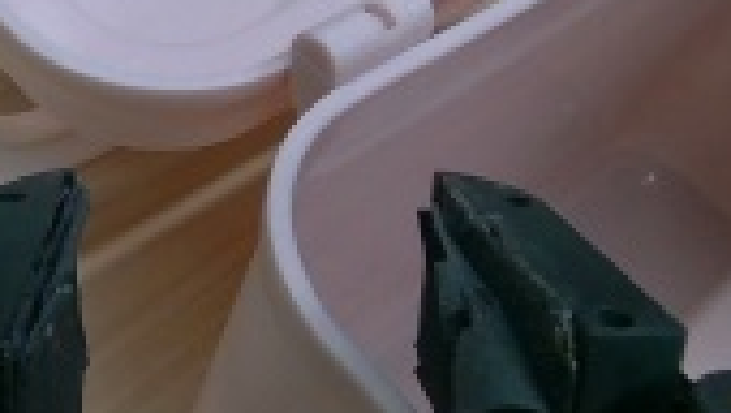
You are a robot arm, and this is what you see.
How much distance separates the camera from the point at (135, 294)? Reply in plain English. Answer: I'd say 23.7 cm.
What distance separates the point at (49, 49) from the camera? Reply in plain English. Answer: Roughly 12.9 cm from the viewpoint.
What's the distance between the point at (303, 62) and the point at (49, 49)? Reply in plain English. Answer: My estimate is 3.7 cm.
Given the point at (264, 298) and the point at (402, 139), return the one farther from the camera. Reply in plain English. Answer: The point at (402, 139) is further.
